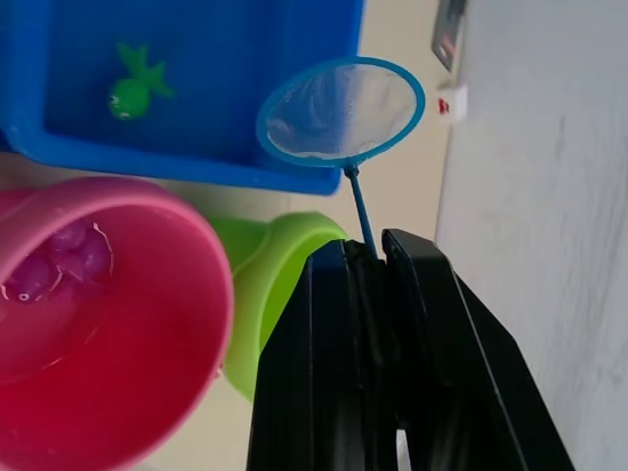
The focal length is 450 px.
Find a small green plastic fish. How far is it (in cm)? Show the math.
Location: (130, 95)
Endpoints: (139, 116), (146, 46)
Size in pixels = √((146 − 139)² + (116 − 46)²) = 70 px
Real size ≈ 3.2 cm
Depth = focal length × real size / size in pixels = 450 × 3.2 / 70 = 20.6 cm
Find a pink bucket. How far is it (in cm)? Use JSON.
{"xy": [85, 381], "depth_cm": 19.3}
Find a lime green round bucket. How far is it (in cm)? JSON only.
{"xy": [267, 254], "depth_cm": 22.2}
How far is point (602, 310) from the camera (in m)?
0.62
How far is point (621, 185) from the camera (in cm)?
58.9
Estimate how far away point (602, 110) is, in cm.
59.7
